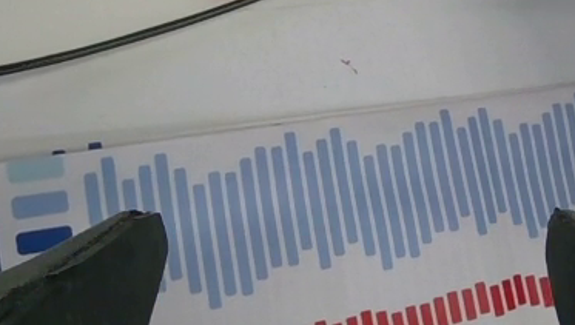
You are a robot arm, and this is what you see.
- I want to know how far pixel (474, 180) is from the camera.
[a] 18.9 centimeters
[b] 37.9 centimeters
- b
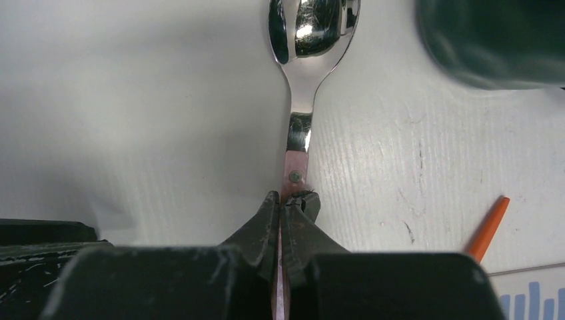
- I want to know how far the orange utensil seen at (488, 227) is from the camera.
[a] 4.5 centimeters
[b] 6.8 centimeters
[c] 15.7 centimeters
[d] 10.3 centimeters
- c
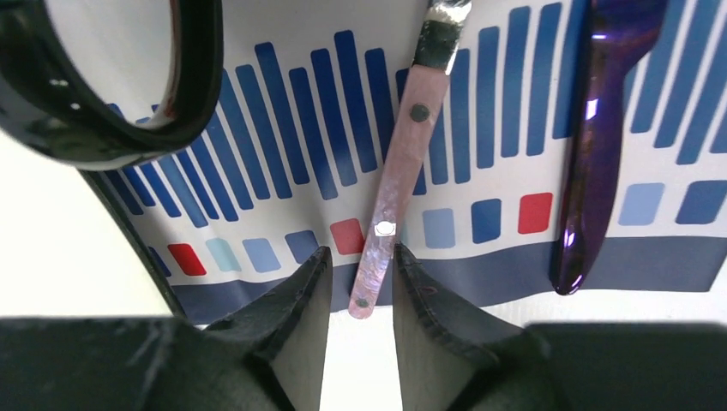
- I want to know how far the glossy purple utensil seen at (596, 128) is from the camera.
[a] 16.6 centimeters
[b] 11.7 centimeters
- b
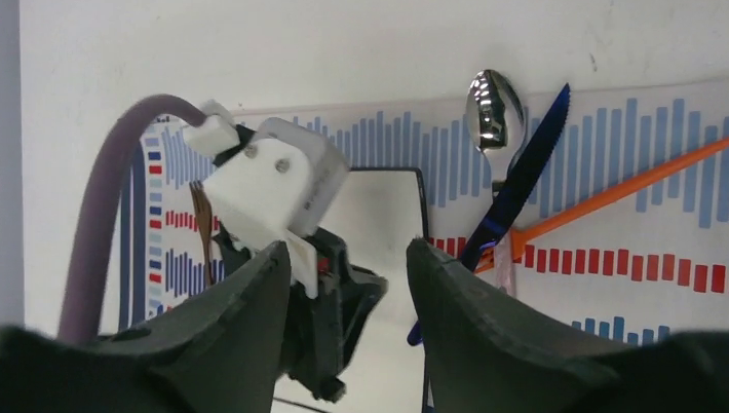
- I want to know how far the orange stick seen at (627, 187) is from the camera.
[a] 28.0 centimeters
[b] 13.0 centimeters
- a
